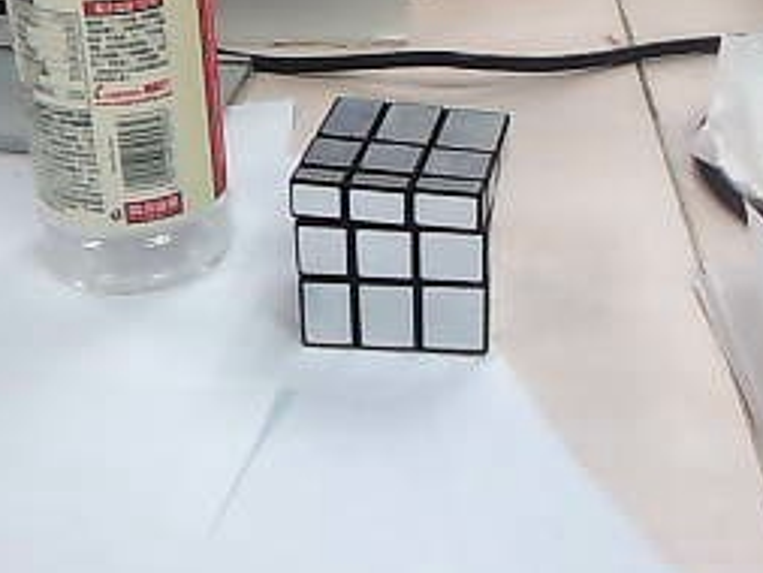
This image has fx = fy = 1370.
Please report the distance between the lens and the silver cube puzzle at (393, 185). Use cm. Number only. -> 39.5
Looking at the silver cube puzzle at (393, 185), how wide is it (cm)? Number only. -> 5.8
